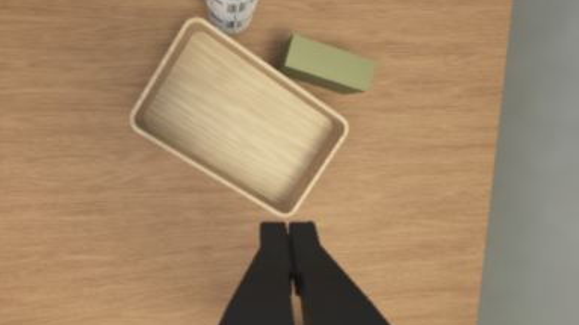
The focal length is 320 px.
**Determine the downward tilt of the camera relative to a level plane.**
75°

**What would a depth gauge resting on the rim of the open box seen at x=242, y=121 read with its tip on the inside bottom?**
45 mm

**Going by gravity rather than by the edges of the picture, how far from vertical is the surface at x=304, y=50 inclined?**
90°

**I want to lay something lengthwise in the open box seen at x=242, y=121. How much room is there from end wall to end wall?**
213 mm

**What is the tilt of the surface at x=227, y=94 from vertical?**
90°

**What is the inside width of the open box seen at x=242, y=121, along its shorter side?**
133 mm

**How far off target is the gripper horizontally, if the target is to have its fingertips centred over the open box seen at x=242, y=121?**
29 mm

